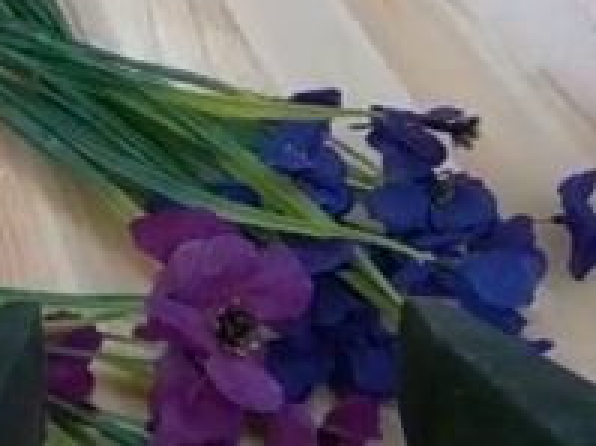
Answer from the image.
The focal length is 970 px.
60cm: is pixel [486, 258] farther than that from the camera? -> no
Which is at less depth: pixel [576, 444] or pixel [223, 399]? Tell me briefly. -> pixel [576, 444]
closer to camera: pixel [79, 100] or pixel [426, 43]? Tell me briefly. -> The closer one is pixel [79, 100].
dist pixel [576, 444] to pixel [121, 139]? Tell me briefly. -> Roughly 22.4cm.
